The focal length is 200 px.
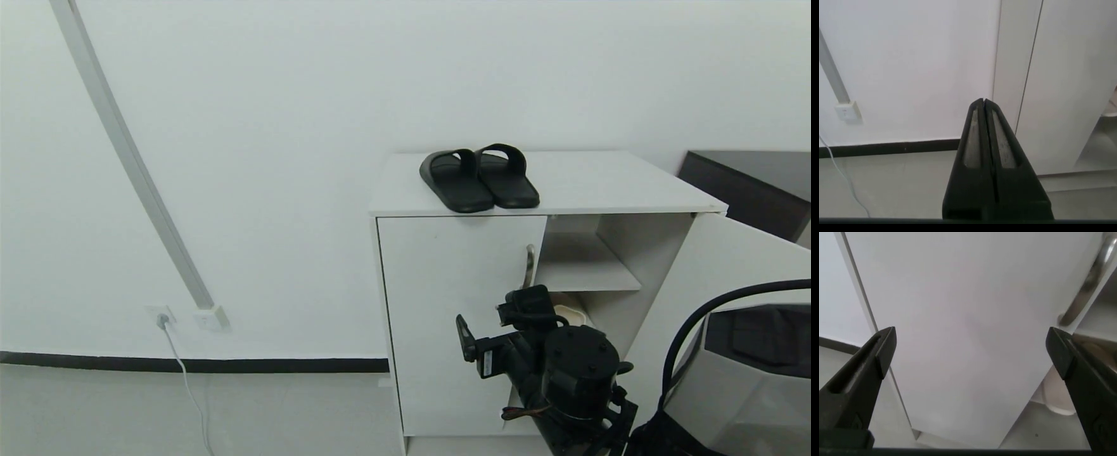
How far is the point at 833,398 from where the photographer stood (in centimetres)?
6.8

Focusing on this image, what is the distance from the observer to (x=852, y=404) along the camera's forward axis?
0.233 ft

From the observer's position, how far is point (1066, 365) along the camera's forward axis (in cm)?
10.3

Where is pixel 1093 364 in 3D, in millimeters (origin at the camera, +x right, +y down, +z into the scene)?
(54, 9, 90)

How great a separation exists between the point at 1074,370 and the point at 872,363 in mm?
95

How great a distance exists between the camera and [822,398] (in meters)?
0.068

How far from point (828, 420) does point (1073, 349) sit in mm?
105

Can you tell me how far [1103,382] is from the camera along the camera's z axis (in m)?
0.082

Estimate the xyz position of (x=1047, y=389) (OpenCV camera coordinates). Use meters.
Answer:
(0.163, 0.094, 0.426)

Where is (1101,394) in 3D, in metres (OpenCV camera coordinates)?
(0.050, 0.019, 0.079)

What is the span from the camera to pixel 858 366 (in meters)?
0.086

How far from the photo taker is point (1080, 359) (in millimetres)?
95

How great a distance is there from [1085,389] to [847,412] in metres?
0.094

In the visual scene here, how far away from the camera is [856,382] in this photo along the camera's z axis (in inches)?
3.00

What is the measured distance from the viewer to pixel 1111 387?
8.2 centimetres
